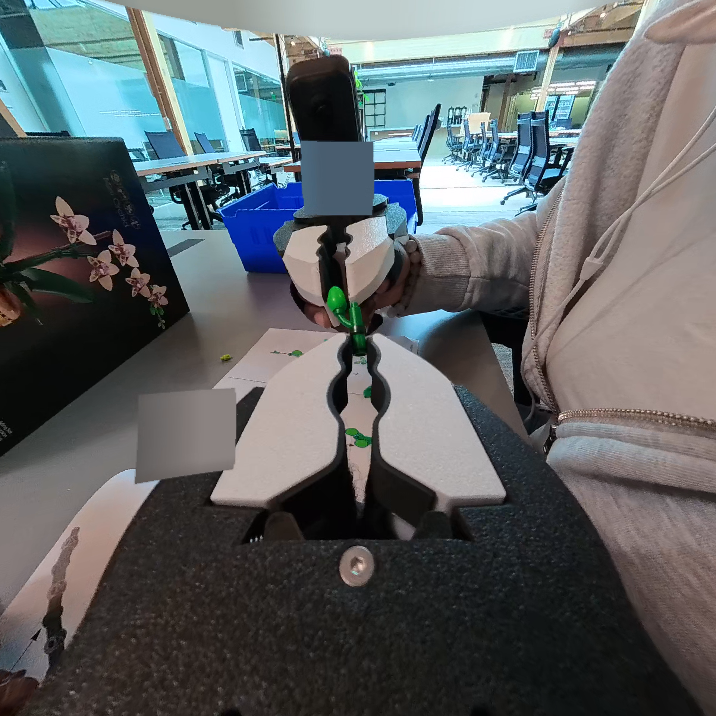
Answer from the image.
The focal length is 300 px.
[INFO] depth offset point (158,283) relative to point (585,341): 6.9 in.
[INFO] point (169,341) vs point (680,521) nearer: Point (680,521).
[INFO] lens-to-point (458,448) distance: 2.9 in.
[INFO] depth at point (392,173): 69.5 in.
